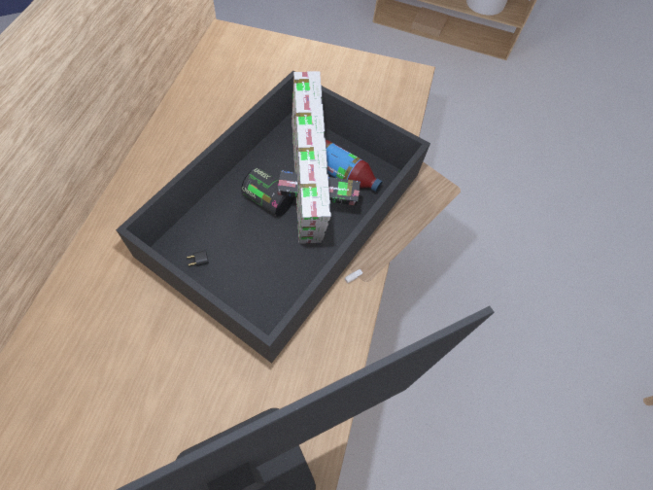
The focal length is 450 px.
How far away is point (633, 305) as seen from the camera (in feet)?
6.00

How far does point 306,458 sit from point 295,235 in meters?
0.47

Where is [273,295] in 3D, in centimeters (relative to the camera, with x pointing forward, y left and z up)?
(97.0, 11.7, -10.9)

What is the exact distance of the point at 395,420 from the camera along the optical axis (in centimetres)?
154.5

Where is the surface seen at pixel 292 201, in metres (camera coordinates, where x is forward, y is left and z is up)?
(1.070, 0.082, 0.103)

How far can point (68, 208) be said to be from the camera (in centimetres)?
95.4

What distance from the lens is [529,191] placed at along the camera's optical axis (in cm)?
206.9

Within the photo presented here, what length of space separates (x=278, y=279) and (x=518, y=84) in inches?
79.42

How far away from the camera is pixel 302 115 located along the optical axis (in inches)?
35.11

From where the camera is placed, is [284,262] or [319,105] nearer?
[319,105]

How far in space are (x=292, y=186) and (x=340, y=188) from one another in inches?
4.18

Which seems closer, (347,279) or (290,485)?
(290,485)

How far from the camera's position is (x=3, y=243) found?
79.7 cm

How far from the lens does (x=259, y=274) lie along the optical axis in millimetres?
990

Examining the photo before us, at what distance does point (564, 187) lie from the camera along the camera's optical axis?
6.870ft

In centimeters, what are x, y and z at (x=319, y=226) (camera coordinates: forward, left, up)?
(90.6, 1.6, 3.8)

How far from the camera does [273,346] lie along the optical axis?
825mm

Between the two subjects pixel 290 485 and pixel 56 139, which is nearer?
pixel 290 485

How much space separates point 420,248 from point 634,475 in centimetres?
102.1

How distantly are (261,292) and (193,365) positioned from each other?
8.08 inches

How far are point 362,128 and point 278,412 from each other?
872 mm
